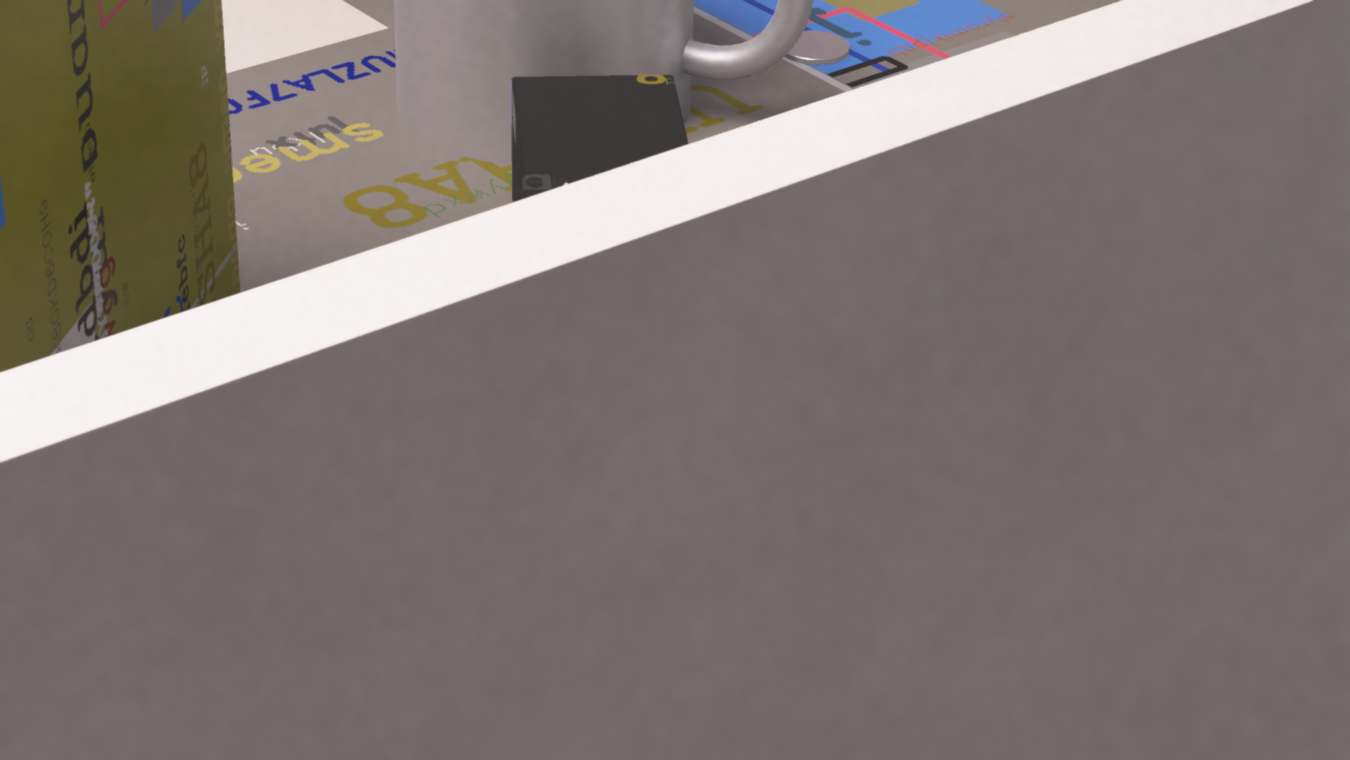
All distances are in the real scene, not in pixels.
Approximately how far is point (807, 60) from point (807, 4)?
69mm

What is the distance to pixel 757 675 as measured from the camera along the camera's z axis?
467mm

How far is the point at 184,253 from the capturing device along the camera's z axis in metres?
0.614

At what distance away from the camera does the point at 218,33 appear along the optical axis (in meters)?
0.618

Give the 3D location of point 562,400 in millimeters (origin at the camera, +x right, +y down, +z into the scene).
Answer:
(-17, 3, 406)

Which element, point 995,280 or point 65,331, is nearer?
point 995,280

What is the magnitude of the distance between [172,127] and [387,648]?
0.735 feet

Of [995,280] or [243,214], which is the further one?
[243,214]

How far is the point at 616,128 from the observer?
710mm

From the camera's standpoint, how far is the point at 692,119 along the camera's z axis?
803 mm

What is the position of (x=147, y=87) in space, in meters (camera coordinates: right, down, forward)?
(-0.114, -0.063, 0.577)

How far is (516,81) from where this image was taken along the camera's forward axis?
733 mm

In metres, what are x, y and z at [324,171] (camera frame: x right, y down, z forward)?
(-0.100, -0.060, 0.767)

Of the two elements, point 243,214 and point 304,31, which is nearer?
point 243,214

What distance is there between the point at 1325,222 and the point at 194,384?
0.251 m

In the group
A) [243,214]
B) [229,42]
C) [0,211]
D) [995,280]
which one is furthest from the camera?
[229,42]

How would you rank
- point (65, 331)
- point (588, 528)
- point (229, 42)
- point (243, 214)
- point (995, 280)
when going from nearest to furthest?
point (588, 528), point (995, 280), point (65, 331), point (243, 214), point (229, 42)

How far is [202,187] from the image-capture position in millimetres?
621

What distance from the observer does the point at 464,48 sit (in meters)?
0.760

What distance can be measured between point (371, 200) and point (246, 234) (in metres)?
0.039

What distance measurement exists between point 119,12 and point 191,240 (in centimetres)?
7.6

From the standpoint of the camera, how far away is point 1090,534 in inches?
20.29

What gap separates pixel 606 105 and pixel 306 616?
349 millimetres
